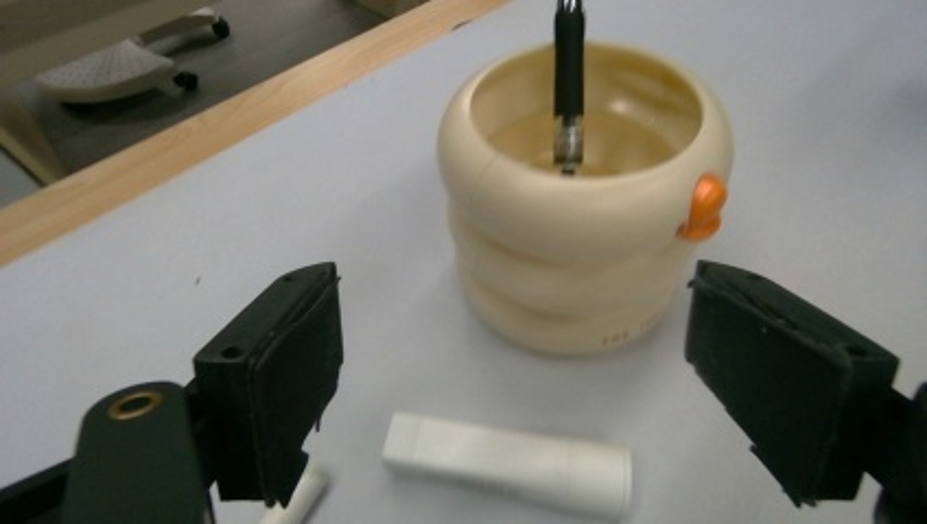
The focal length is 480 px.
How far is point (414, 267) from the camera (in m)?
0.25
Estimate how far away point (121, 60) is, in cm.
147.8
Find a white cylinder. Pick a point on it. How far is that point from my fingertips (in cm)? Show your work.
Where the fingertips would meet: pixel (504, 293), depth ≈ 11.4 cm
White cylinder: pixel (506, 463), depth ≈ 16.8 cm
Forward = object depth − fingertip depth = 16.8 − 11.4 = 5.4 cm
Right of the fingertips ≈ 0.5 cm
Down from the fingertips ≈ 6.4 cm
Distance = √(forward² + right² + down²) = √(5.4² + 0.5² + 6.4²) = 8.4 cm
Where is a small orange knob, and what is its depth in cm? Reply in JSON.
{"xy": [702, 206], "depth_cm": 14.2}
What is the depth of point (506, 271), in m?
0.17
